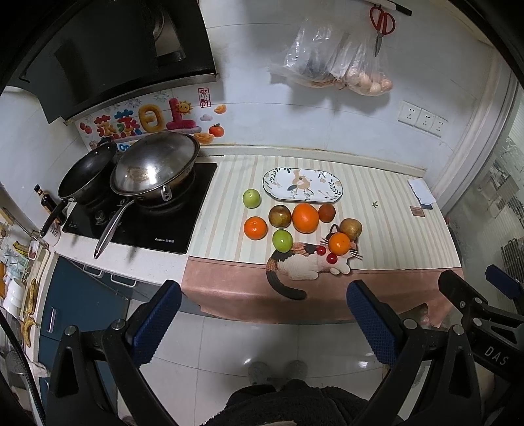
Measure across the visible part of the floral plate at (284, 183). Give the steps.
Physical size ≈ 24.8 cm
Edges: (262, 182), (342, 187)
Size in the image = √((342 − 262)² + (187 − 182)²) = 80 px
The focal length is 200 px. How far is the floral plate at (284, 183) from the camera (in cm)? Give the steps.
Depth = focal length × physical size ÷ size in the image = 200 × 24.8 ÷ 80 = 62.0 cm
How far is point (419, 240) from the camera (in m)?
0.486
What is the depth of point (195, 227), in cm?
51.1
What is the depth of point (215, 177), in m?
0.615
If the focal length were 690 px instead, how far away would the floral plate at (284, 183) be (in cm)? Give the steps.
Depth = focal length × physical size ÷ size in the image = 690 × 24.8 ÷ 80 = 213.9 cm
